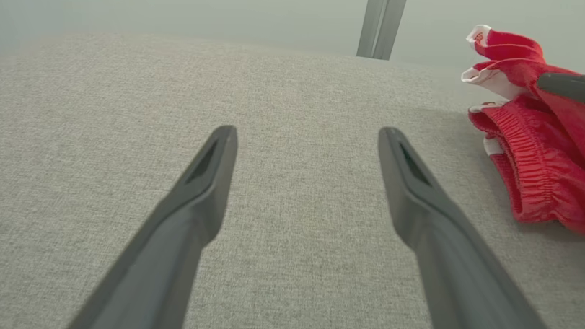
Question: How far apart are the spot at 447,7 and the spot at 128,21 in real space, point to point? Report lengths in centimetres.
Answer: 69.9

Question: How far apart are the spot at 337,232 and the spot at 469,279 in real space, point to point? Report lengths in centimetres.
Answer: 17.3

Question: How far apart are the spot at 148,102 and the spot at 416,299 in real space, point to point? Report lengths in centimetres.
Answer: 27.4

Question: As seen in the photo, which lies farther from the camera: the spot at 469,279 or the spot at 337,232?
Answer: spot at 337,232

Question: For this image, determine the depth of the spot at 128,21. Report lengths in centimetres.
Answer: 75.9

